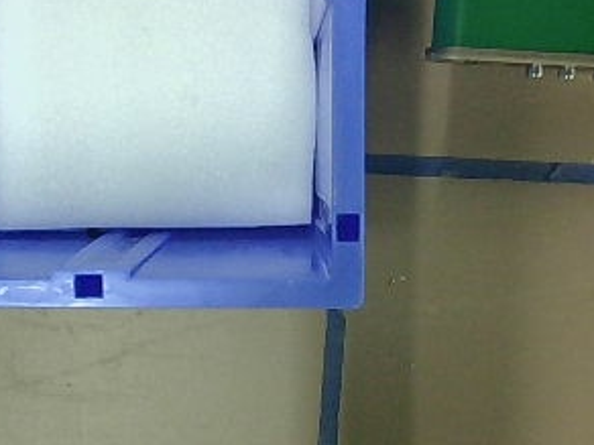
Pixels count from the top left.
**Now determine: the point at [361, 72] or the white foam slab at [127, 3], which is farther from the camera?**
The white foam slab at [127, 3], it's more distant.

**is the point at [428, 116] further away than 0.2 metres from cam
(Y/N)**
Y

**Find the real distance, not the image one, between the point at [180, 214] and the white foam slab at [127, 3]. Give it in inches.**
About 4.0 inches, straight-line.

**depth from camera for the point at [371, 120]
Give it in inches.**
I'd say 18.8 inches.

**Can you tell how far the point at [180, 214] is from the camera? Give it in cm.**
About 45.0 centimetres.

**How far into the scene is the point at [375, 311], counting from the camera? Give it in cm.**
48.9 centimetres or so.

